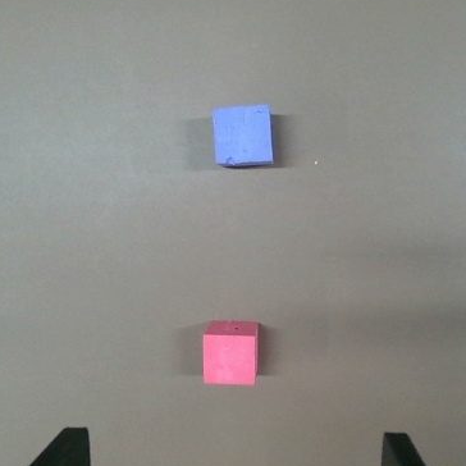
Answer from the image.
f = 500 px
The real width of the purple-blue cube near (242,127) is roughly 5.8 centimetres.
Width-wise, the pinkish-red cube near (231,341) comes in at 6.0 centimetres.
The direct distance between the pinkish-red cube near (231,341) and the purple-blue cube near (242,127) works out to 23.5 centimetres.
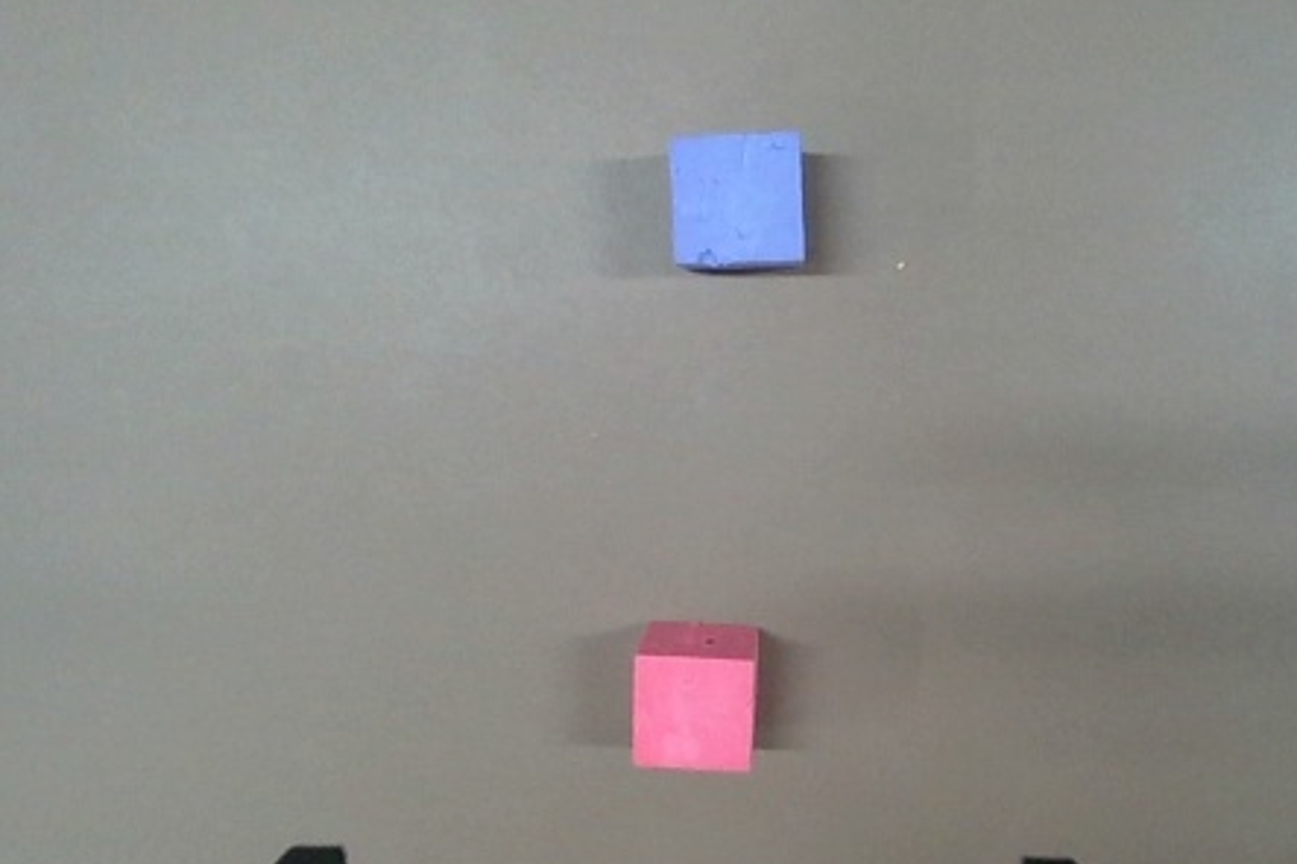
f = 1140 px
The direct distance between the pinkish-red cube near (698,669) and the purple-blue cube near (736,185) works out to 23.2 centimetres.
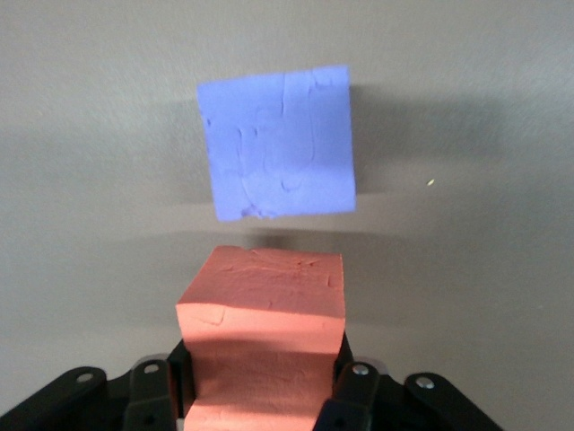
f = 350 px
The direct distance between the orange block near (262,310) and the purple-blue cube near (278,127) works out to 7.2 centimetres.
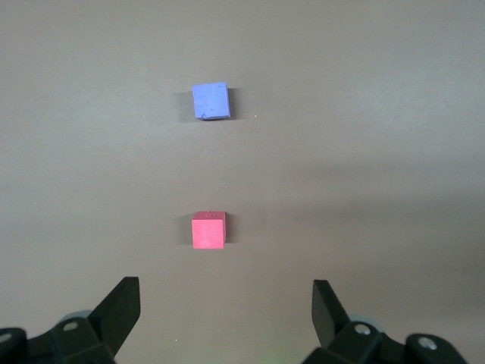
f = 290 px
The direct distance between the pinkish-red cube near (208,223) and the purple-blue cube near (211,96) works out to 23.5 centimetres.
